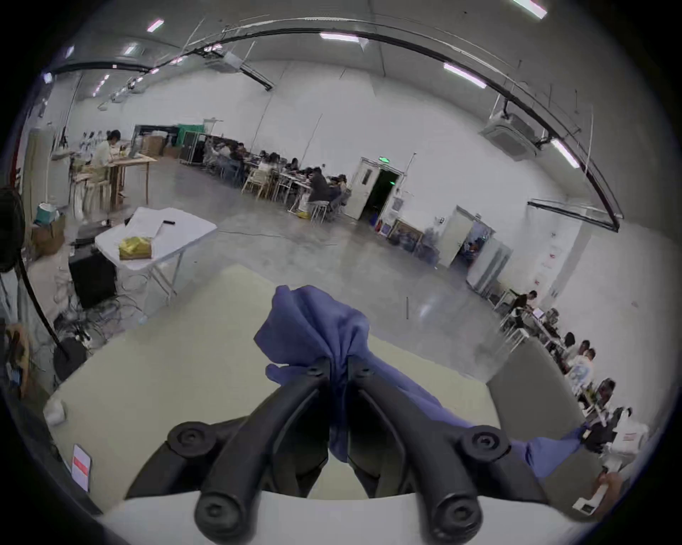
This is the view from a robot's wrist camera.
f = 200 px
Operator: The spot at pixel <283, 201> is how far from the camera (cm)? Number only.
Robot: 511
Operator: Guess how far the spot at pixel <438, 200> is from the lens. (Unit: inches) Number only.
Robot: 234
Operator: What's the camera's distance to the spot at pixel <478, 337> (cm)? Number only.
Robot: 298
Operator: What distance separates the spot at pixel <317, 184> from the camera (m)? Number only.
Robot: 4.18
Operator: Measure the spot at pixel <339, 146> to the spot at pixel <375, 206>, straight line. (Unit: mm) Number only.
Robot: 2452
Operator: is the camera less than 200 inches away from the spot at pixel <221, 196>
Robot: yes
